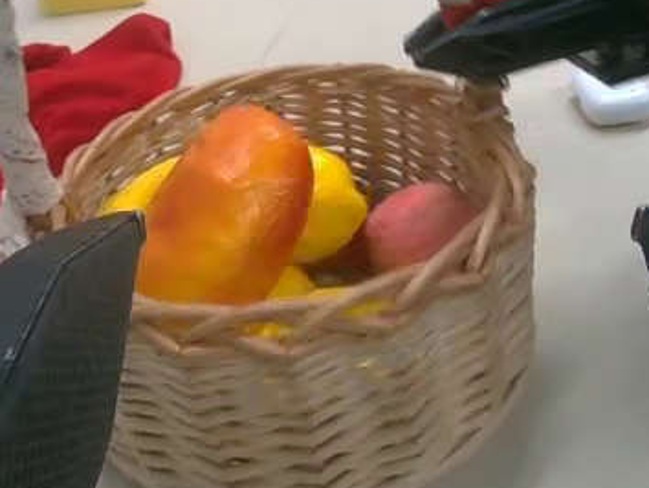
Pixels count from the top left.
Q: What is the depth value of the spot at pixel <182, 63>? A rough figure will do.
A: 56 cm.
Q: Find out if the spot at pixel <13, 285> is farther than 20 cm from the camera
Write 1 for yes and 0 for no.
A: 0
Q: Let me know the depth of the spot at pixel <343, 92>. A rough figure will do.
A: 35 cm.
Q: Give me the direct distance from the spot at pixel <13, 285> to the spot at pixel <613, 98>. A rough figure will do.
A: 46 cm.
